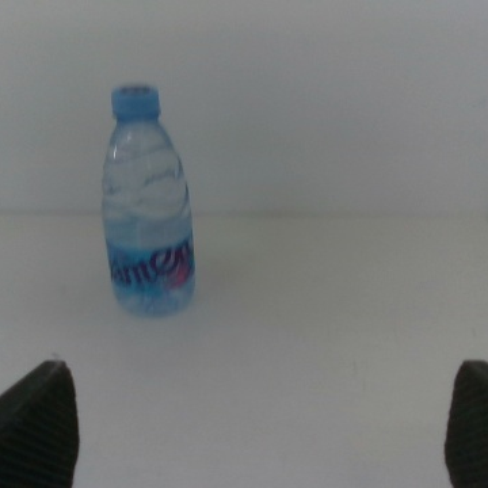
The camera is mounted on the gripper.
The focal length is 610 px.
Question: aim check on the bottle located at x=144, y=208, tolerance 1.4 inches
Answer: no

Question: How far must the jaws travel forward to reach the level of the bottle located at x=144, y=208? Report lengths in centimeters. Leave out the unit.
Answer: 31.1

